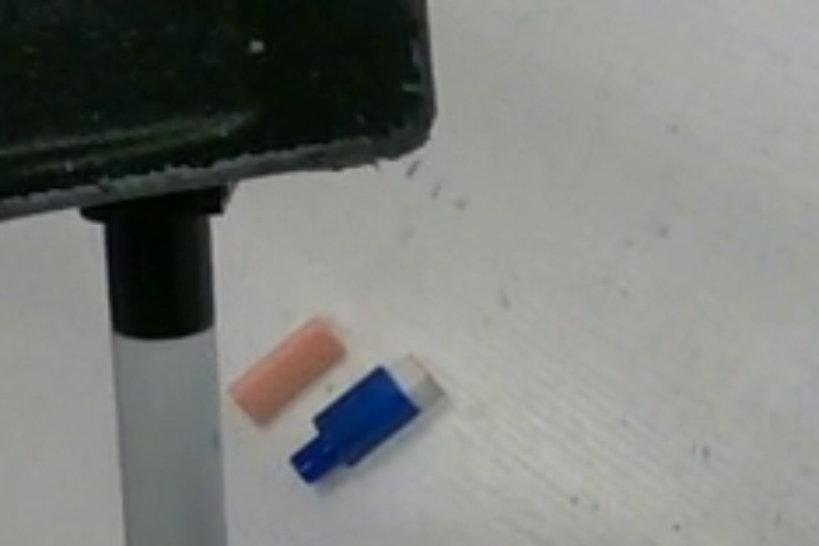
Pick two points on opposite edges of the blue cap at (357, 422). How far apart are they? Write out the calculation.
True size ≈ 4.0 cm
Edges: (296, 471), (422, 371)
Size in the image = √((422 − 296)² + (471 − 371)²) = 161 px
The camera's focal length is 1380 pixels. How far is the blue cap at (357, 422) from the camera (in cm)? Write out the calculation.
Distance from the camera = focal length × true size / size in the image = 1380 × 4.0 / 161 = 34.3 cm
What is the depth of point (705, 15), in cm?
34.3
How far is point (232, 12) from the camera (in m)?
0.09
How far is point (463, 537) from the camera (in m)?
0.33
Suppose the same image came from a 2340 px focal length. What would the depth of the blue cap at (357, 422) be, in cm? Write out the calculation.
Distance from the camera = focal length × true size / size in the image = 2340 × 4.0 / 161 = 58.1 cm
